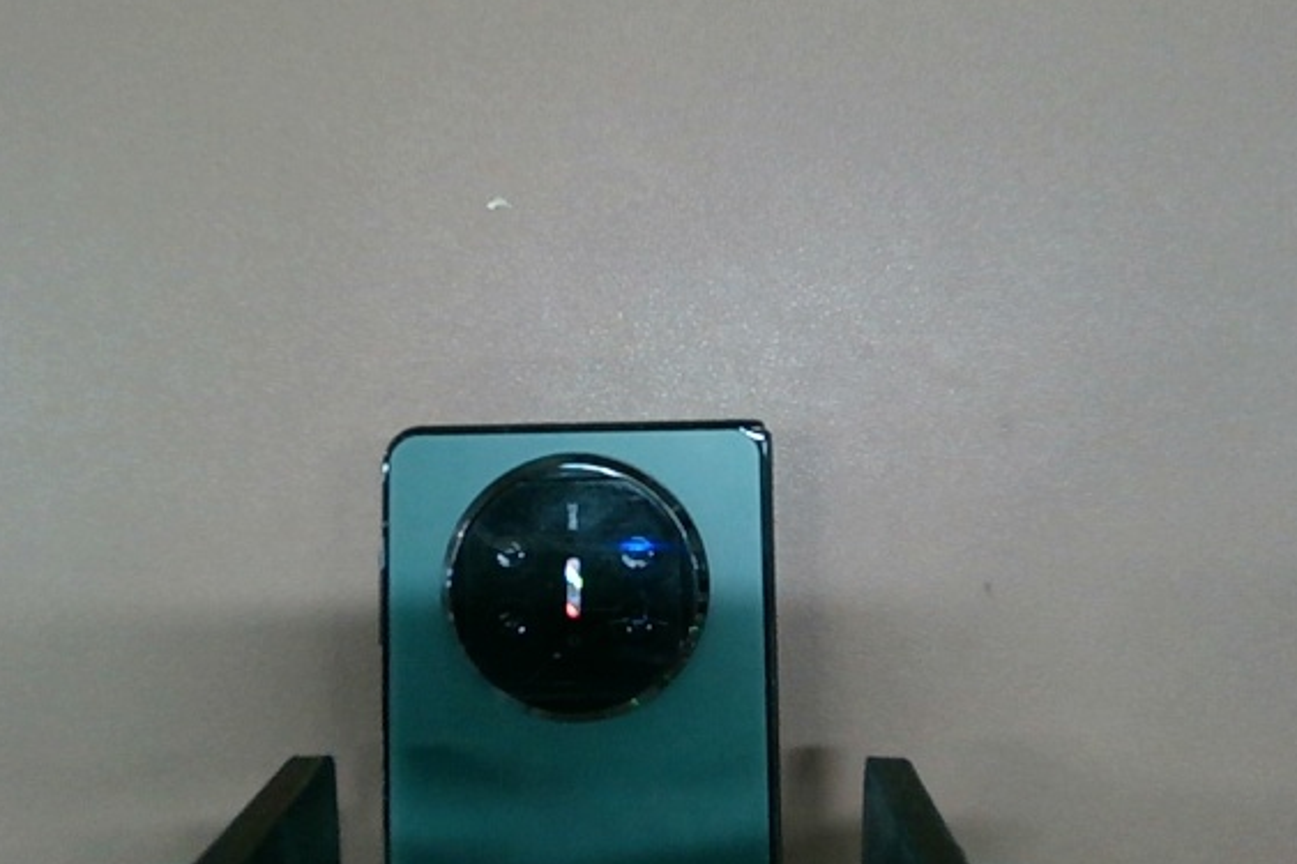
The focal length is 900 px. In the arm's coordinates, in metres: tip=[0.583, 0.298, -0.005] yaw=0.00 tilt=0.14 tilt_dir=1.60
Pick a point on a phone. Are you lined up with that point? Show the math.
Phone: at (581, 662)
Where the gripper would land: (600, 778)
Gap right in the image ≈ -0.003 m
Gap up in the image ≈ 0.023 m
Image right, in the arm's axes = (cos(yaw), sin(yaw)) = (cos(0.00), sin(0.00)) = (1.000, 0.000)
Image up, in the arm's axes = (-sin(yaw), cos(yaw)) = (0.000, 1.000)
Move = gap right × image right + gap up × image up = -0.003 × (1.000, 0.000) + 0.023 × (0.000, 1.000) = (-0.003, 0.023) m
Target = tip + move = (0.583, 0.298) + (-0.003, 0.023) = (0.580, 0.321) m
Length of the move = √((-0.003)² + 0.023²) = 0.023 m
Lined up (within 0.02 m)? 0.023 ≥ 0.02, so no
